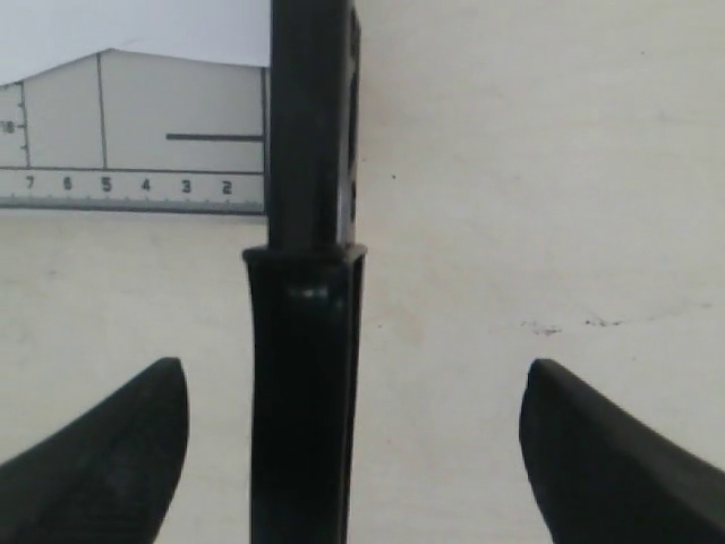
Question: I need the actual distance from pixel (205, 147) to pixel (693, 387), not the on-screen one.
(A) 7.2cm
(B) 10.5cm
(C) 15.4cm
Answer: (C) 15.4cm

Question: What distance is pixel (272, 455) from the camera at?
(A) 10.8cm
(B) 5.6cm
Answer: (A) 10.8cm

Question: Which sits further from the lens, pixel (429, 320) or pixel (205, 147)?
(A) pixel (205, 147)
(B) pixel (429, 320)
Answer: (B) pixel (429, 320)

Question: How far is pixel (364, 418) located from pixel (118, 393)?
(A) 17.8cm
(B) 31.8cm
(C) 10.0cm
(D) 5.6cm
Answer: (C) 10.0cm

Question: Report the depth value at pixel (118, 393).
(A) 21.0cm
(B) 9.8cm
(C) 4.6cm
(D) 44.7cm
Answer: (B) 9.8cm

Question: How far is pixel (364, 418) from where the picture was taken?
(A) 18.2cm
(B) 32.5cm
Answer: (A) 18.2cm

